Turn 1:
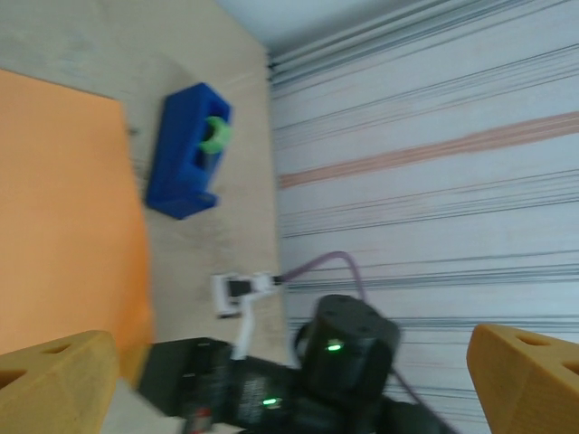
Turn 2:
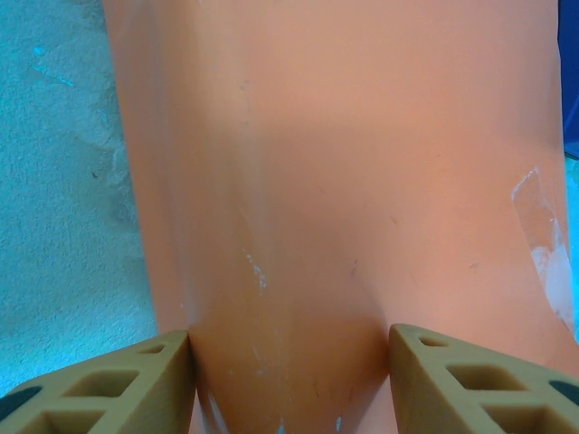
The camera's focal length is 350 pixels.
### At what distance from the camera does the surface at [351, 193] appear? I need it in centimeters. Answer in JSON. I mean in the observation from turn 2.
{"estimate_cm": 9.1}

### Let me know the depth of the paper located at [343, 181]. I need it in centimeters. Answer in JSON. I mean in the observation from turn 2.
{"estimate_cm": 9.0}

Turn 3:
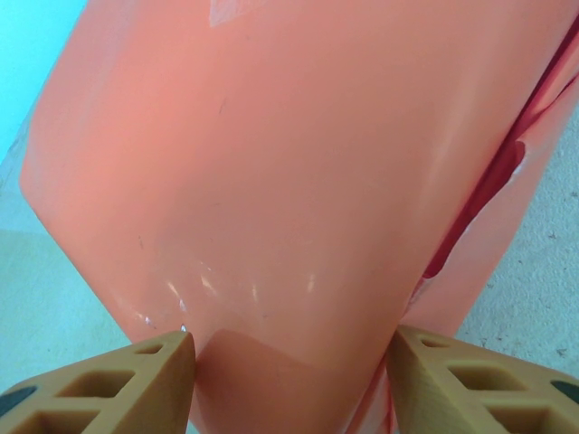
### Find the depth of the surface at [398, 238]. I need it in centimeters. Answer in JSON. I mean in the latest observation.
{"estimate_cm": 7.3}

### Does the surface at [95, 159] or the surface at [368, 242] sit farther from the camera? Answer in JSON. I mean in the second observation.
{"estimate": "surface at [95, 159]"}

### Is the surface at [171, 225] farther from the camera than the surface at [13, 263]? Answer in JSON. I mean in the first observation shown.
{"estimate": true}

